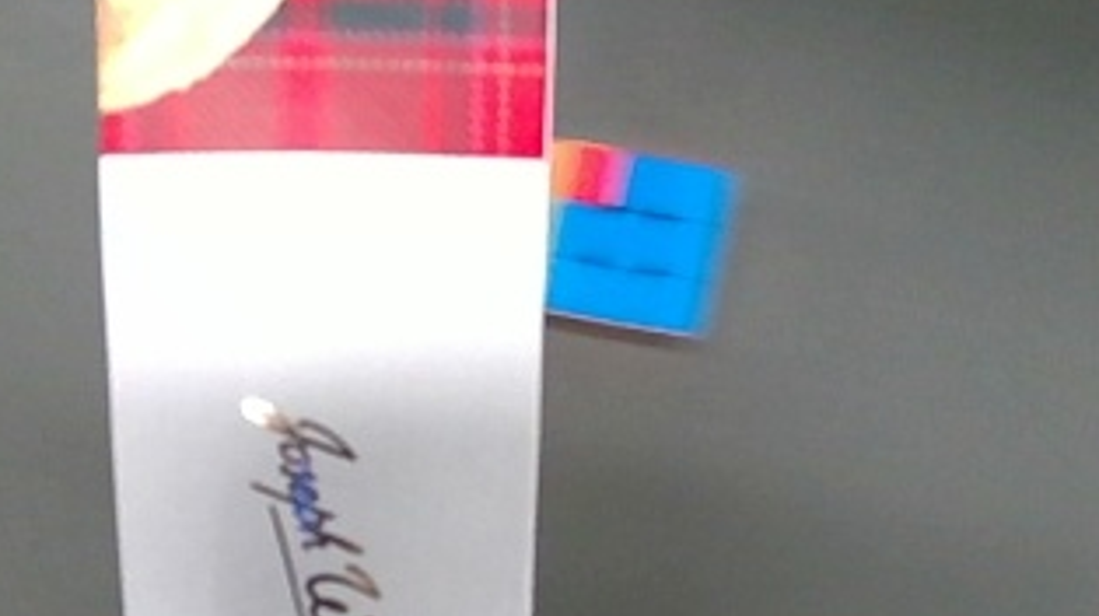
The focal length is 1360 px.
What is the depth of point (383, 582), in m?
0.112
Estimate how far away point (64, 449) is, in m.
0.510
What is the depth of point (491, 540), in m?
0.113
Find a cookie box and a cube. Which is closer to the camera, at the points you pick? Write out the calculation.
Cookie box: at (330, 568), depth ≈ 11.1 cm
Cube: at (642, 239), depth ≈ 44.6 cm
Compare the depths: 11.1 < 44.6
Closer to the camera: cookie box
